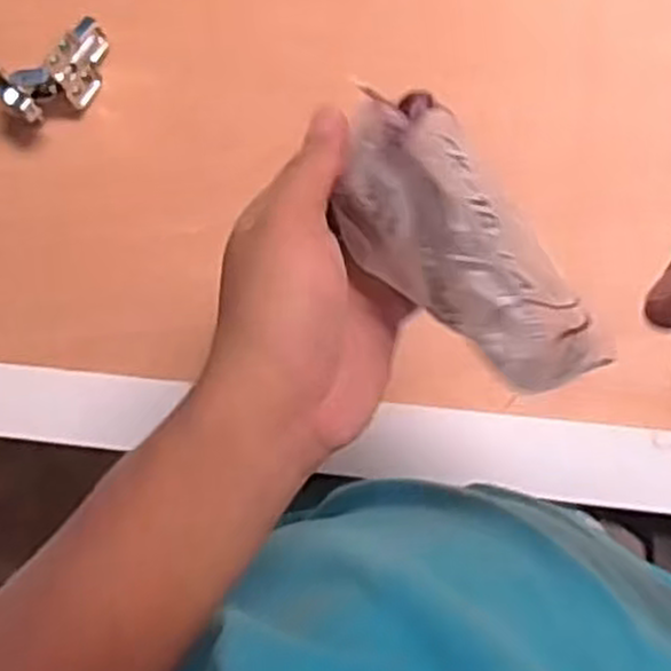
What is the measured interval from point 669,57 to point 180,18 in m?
0.311

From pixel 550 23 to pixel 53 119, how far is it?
0.335 metres

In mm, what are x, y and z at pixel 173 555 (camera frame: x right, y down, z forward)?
(-57, 75, 319)

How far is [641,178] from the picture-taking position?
0.544 meters

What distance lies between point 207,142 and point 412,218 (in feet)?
0.901

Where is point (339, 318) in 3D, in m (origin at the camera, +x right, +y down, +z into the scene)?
(0.001, -0.007, 0.321)

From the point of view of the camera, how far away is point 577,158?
21.60 inches

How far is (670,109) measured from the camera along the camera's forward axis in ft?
1.757

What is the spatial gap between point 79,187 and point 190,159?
8.6 centimetres

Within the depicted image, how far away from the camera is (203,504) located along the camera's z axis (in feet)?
1.033

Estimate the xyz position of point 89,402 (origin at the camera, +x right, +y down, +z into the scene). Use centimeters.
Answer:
(-16.3, 4.2, 58.8)

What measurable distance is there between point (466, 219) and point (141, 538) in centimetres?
15.9

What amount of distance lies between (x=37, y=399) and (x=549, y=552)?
37.0 centimetres

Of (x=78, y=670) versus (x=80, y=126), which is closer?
(x=78, y=670)

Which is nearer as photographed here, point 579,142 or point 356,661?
point 356,661

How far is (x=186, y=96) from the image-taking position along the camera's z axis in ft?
1.812

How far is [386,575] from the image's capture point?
356 millimetres

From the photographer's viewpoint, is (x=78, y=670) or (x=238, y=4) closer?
(x=78, y=670)

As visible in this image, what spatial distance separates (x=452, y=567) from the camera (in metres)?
0.354

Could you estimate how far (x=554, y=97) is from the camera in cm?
54.5

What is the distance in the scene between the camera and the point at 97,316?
0.585 meters
